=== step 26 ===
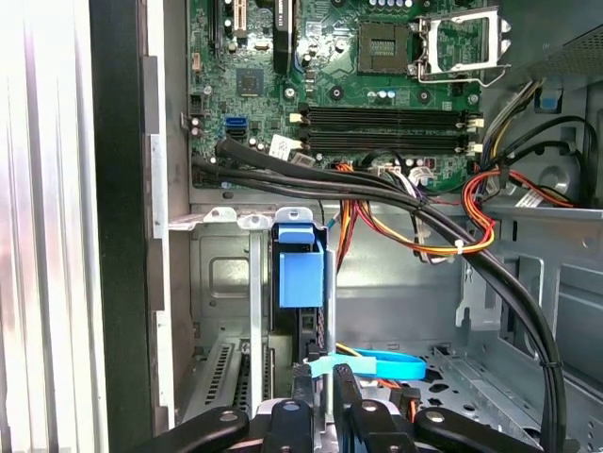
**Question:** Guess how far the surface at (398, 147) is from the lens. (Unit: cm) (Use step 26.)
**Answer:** approximately 31.3 centimetres

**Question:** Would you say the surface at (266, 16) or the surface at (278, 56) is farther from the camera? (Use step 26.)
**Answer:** the surface at (266, 16)

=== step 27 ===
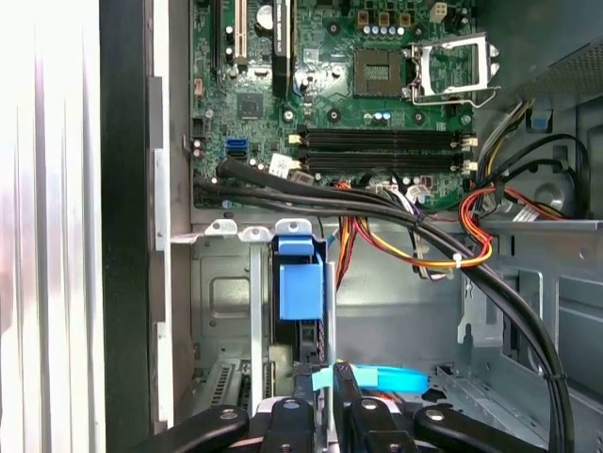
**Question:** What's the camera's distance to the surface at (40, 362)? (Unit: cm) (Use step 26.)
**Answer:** approximately 32.9 centimetres

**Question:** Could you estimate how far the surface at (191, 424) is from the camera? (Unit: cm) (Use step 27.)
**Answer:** approximately 9.7 centimetres

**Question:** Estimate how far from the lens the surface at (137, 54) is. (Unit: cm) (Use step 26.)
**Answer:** approximately 14.8 centimetres

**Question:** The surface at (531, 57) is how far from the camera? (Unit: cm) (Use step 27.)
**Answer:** approximately 26.7 centimetres

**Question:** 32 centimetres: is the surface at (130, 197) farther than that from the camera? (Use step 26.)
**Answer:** no

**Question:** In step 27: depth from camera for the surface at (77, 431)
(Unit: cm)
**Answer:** approximately 32.6 centimetres

